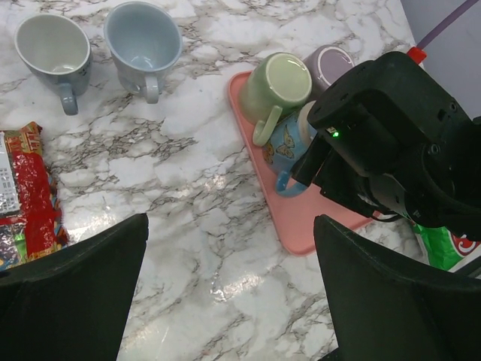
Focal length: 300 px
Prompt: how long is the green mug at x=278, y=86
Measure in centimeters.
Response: 11.3

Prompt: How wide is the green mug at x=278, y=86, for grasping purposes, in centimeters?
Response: 7.7

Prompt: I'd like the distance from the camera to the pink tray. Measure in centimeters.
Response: 47.5

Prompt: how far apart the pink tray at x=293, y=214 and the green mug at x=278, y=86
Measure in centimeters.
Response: 20.0

